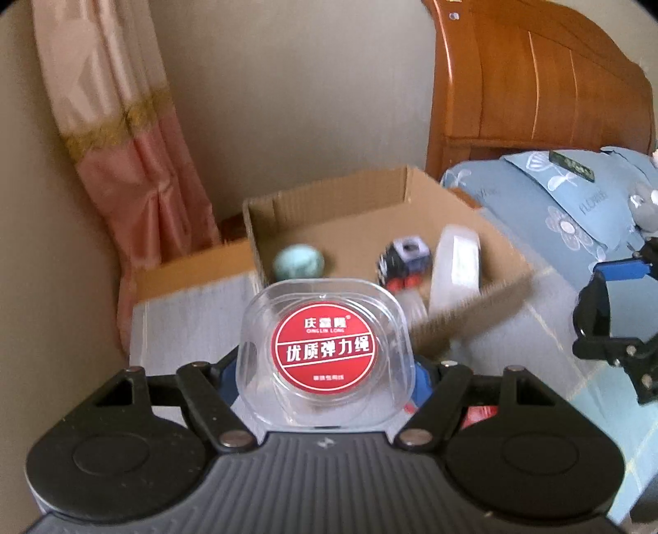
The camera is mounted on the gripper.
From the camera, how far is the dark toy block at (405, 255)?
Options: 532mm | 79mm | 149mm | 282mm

282mm

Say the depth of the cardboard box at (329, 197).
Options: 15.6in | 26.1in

15.6in

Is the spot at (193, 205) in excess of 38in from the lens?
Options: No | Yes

No

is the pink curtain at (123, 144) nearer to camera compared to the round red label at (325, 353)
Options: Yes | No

No

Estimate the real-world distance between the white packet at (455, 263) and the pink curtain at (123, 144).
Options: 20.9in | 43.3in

20.9in

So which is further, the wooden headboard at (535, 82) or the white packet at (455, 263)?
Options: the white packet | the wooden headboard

the wooden headboard

